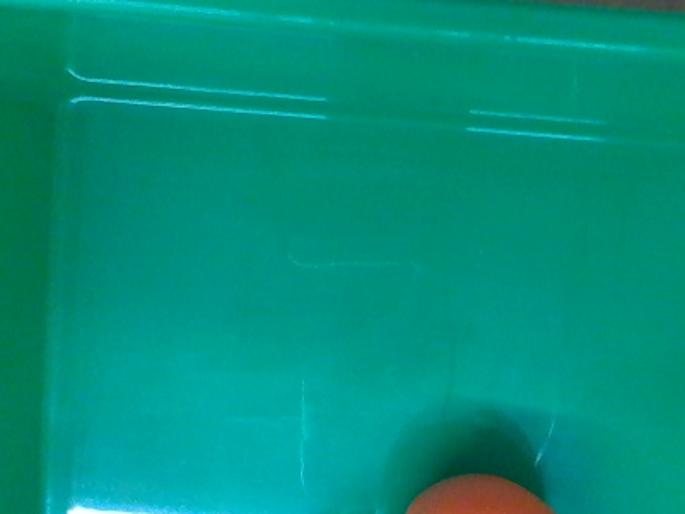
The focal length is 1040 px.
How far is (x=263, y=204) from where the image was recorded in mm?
395

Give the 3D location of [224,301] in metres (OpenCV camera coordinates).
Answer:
(-0.045, 0.017, 0.401)

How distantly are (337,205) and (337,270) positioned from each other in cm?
2.5

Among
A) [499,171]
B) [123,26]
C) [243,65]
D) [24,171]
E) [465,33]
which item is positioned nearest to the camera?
[465,33]

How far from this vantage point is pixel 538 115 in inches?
14.83

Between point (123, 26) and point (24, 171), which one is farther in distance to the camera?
point (24, 171)

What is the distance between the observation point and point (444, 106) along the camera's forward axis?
0.371 meters

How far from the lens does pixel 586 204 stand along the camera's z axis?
0.394m

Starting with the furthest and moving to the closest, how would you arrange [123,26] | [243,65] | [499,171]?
[499,171]
[243,65]
[123,26]

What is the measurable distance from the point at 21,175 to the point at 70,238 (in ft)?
0.126

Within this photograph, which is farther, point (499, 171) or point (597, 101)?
point (499, 171)

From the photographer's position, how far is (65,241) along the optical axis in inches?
15.62

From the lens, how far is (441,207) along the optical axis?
0.395m

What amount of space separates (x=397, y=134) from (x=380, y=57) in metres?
0.106

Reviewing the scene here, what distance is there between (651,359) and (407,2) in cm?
21.3

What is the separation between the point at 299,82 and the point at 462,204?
84 millimetres

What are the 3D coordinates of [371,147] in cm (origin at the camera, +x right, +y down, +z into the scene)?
(1.1, -4.1, 39.1)

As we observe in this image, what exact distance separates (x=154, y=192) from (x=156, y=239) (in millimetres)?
18

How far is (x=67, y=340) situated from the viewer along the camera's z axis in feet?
1.321

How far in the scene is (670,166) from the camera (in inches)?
15.43

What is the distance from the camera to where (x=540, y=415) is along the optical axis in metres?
0.408

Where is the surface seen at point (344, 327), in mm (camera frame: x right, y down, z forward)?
(1, 27, 403)
